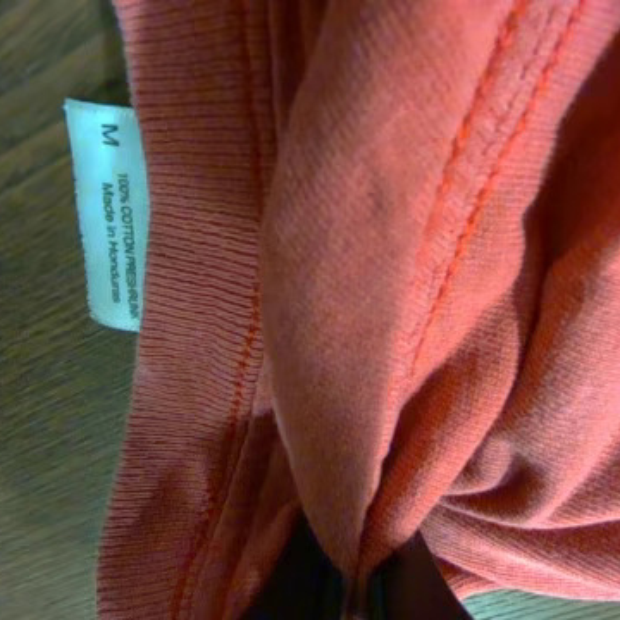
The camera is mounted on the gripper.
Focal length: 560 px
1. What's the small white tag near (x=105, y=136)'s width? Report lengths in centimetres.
approximately 1.0 cm
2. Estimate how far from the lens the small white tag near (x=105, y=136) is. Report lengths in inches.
approximately 3.0 in
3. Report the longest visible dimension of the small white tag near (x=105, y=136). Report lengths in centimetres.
approximately 3.4 cm
